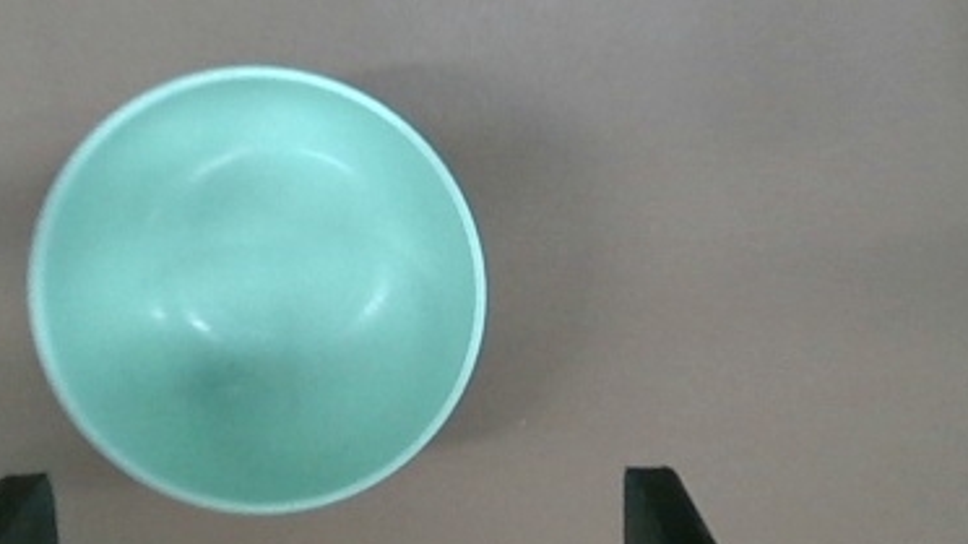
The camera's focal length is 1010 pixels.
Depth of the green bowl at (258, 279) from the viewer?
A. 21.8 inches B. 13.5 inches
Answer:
B
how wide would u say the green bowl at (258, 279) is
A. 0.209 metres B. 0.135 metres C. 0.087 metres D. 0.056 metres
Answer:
B
